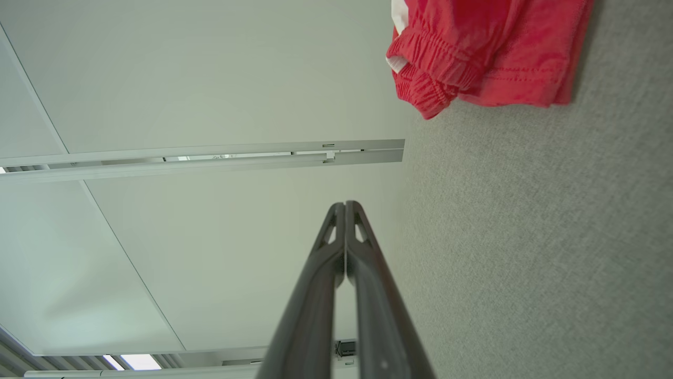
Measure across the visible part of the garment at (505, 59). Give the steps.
True size ≈ 12.6 cm
Edge pixels: (386, 59), (578, 59)
Apparent size = 578 - 386 = 192 px
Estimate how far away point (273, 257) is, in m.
1.003
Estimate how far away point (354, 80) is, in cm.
68.4
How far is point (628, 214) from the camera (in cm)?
10.6
